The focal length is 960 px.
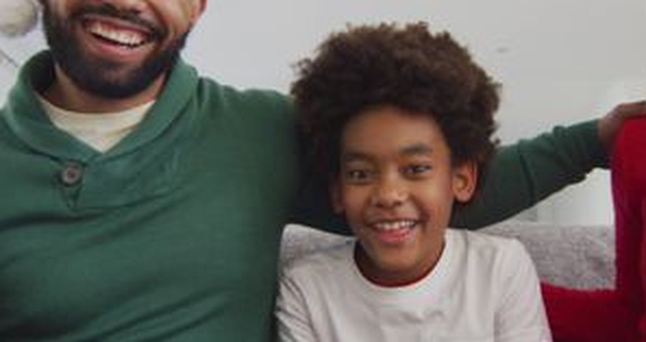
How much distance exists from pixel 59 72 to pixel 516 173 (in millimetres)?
617

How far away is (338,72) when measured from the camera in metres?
1.22

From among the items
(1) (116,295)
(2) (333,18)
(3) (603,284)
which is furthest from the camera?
(2) (333,18)

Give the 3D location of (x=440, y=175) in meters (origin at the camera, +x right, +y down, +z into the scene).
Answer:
(0.14, 0.01, 1.18)

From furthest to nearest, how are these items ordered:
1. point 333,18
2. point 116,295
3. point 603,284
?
1. point 333,18
2. point 603,284
3. point 116,295

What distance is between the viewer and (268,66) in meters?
6.66

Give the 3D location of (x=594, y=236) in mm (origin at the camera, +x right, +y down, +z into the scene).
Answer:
(410, 99, 1428)

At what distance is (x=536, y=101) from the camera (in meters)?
7.40

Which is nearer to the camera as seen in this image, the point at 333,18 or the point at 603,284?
the point at 603,284

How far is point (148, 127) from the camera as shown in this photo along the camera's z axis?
118 centimetres

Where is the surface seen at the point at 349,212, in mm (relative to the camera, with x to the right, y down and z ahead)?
(33, 50, 1176)

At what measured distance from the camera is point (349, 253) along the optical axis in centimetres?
125

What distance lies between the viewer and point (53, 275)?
3.64 ft

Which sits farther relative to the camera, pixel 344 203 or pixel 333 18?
pixel 333 18

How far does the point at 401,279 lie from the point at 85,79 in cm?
46

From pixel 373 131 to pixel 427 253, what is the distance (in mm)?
163

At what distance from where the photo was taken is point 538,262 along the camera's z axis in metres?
1.36

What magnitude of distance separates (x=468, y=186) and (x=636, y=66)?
18.8 feet

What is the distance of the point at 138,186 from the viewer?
1.15 m

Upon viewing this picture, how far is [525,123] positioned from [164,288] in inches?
286

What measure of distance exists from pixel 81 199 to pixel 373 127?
349 mm

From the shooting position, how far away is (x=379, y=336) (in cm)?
117
